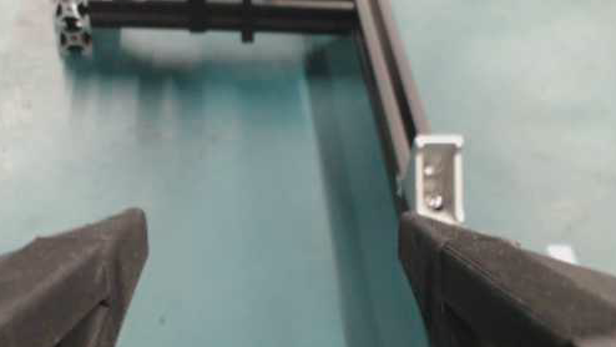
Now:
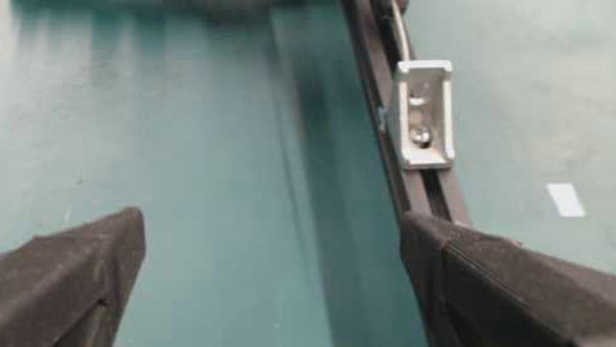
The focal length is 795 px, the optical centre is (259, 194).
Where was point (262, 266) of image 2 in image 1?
[290, 313]
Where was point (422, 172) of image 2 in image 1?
hidden
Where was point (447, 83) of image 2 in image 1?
[458, 156]
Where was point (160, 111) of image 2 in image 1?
[198, 170]
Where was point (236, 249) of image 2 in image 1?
[266, 296]
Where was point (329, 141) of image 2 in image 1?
[351, 202]
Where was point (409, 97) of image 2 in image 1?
[424, 168]
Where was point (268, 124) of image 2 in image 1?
[296, 184]
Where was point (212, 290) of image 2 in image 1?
[245, 333]
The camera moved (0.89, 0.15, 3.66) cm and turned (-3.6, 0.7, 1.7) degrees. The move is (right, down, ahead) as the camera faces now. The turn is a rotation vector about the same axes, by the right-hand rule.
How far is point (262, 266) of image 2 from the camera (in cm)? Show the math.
Match in image 1: (290, 313)
Lens distortion: small
Without the rotation = (290, 313) rotated by (3.6, -0.7, -1.7) degrees = (283, 261)
Shift in x = 283 - 262 = 21 px
Pixels from centre = 283 - 259 = 24 px
Depth = (focal length * move right - pixels from centre * move ahead) / shift = (795 * 0.89 - 24 * 3.66) / 21 = (707.55 - 87.84) / 21 = 619.71 / 21 = 29.5 cm
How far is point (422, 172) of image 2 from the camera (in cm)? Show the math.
Match in image 1: hidden, so can't triangulate
Depth by eye ≈ 28.2 cm
